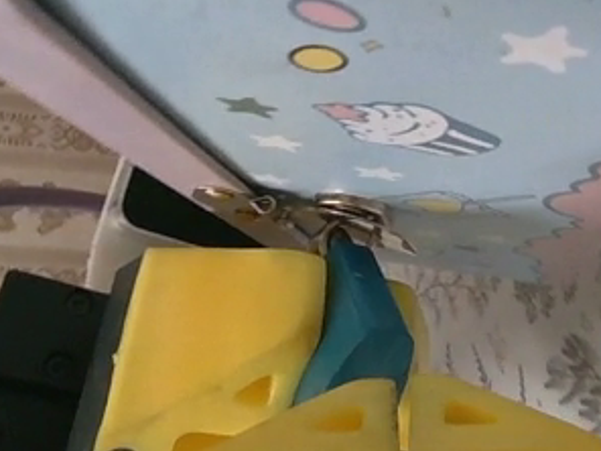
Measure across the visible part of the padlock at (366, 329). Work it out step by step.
Real span ≈ 1.3 cm
Endpoints: (325, 321), (412, 340)
Span in pixels = √((412 − 325)² + (340 − 321)²) = 89 px
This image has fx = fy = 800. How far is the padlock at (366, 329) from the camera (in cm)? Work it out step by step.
Depth = focal length × real span ÷ span in pixels = 800 × 1.3 ÷ 89 = 11.7 cm
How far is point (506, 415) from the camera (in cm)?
7.9
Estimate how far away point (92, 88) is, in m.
0.085
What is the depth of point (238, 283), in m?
0.121
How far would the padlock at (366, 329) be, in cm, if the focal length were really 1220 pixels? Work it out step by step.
Depth = focal length × real span ÷ span in pixels = 1220 × 1.3 ÷ 89 = 17.8 cm
